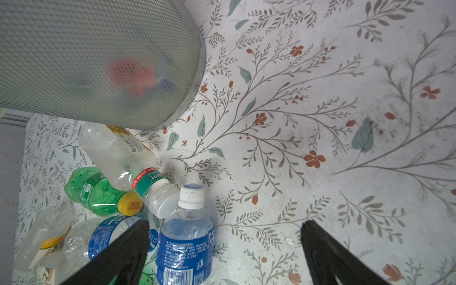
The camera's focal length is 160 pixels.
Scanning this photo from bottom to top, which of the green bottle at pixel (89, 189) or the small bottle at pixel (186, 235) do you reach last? the green bottle
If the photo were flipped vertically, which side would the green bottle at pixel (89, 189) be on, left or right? left
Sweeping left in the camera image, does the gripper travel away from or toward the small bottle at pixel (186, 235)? toward
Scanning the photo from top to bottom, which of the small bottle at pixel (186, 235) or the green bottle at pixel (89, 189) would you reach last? the small bottle
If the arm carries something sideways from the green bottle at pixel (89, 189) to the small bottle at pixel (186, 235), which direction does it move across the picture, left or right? right
